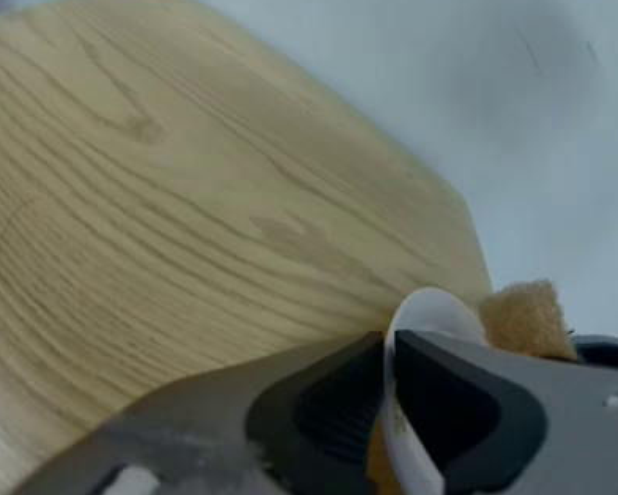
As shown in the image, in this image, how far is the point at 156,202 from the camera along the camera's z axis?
0.386ft

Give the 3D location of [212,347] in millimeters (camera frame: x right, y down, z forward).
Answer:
(-42, 43, 102)

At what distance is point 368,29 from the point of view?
214 mm

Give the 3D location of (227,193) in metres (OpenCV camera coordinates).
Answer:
(-0.049, -0.031, 0.141)

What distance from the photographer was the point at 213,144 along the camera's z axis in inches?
5.93

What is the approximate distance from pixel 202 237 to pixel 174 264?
20 mm

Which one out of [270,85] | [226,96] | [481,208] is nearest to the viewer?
[226,96]

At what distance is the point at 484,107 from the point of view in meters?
0.233

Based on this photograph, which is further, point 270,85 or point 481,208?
point 481,208

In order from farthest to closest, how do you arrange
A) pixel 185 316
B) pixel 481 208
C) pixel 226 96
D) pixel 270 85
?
pixel 481 208 → pixel 270 85 → pixel 226 96 → pixel 185 316

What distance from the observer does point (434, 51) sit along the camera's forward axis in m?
0.206

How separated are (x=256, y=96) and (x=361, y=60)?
165mm

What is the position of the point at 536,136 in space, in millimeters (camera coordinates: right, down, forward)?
(340, -163, 227)

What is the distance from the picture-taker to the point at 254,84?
0.202 meters

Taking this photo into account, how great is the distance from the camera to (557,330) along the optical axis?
0.300 ft

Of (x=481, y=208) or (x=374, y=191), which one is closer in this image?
(x=374, y=191)

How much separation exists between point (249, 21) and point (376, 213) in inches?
12.36

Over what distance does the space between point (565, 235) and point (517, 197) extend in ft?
0.643

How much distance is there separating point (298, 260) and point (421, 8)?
31.5 centimetres

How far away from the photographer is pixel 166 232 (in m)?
0.115

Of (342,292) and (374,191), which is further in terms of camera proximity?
(374,191)

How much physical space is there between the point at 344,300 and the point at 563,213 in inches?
20.04

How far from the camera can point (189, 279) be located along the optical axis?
0.364ft
